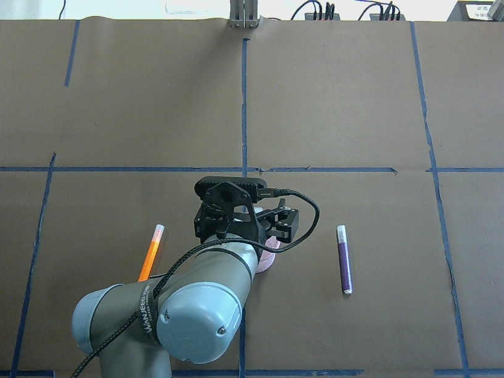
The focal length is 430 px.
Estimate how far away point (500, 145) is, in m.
0.927
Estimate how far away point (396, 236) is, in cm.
85.1
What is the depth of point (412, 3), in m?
1.206
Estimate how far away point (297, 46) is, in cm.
101.7
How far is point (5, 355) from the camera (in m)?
0.761
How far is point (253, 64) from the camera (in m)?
0.989
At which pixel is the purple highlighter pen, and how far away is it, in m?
(342, 230), 0.852 m
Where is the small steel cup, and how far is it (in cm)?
(501, 10), 107.8 cm
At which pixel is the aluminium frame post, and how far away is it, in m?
(243, 14), 0.992 m
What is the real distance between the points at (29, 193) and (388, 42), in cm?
87.1
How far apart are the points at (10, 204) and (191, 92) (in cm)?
44.3
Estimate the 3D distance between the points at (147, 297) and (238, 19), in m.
0.795
